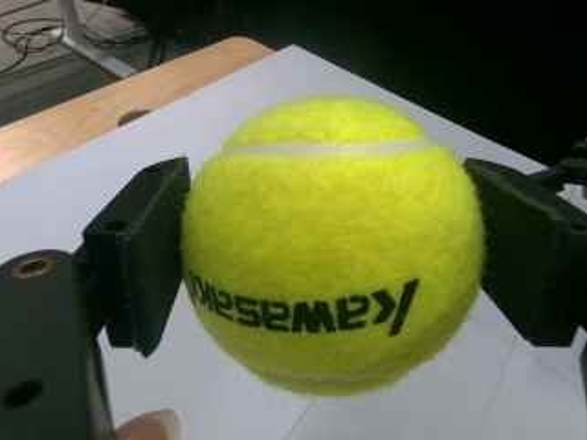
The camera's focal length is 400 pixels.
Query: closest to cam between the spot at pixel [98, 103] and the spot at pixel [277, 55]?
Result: The spot at pixel [98, 103]
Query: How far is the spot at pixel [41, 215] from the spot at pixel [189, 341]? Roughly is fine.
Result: 16 cm
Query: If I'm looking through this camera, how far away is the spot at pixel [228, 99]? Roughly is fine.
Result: 45 cm
